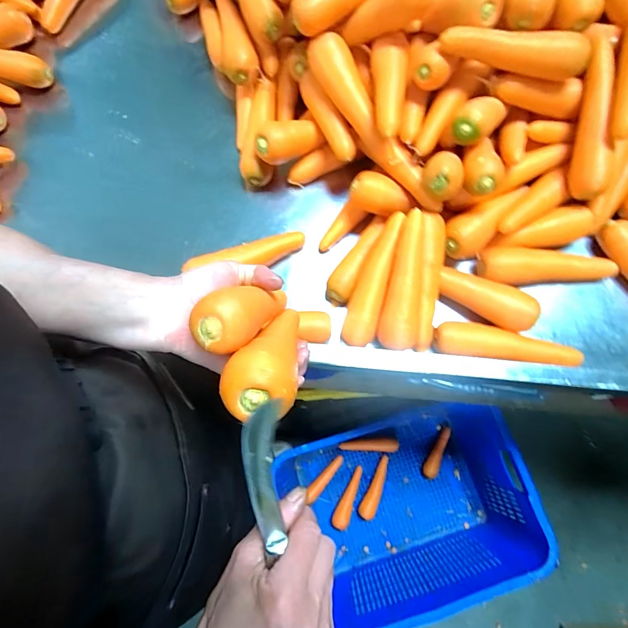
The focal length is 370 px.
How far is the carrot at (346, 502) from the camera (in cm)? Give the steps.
Edge pixels: (356, 466), (339, 530)
Physical size: about 20.2 cm
Size in the image = sqrt((356 - 339)^2 + (530 - 466)^2) = 66 px
Distance = focal length * physical size / size in the image = 370 * 20.2 / 66 = 113.2 cm
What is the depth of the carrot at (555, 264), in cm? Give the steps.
Edge pixels: (476, 266), (617, 266)
Physical size: about 18.6 cm
Size in the image = 617 - 476 = 141 px
Distance = focal length * physical size / size in the image = 370 * 18.6 / 141 = 48.8 cm
